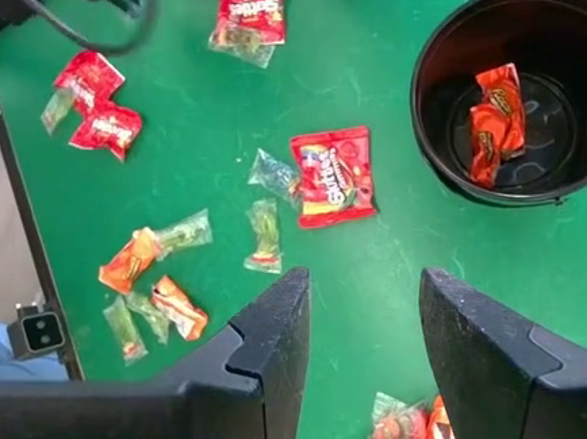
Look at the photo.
[request] If this photo were rotated 180 degrees, which side of the orange-red candy packet at [497, 114] would the red packet at [332, 153] be on: left or right?
[reply] right
[request] On the horizontal interval spanning the centers of the red packet at [332, 153] and the black cup, which end, right or left, is the red packet at [332, 153] at?
[reply] left
[request] Assuming x increases rightward, does the black cup have a larger x-coordinate than the image's centre pixel?
[reply] yes
[request] If this photo were rotated 180 degrees, would the orange-red candy packet at [497, 114] end up right of centre?
[reply] no
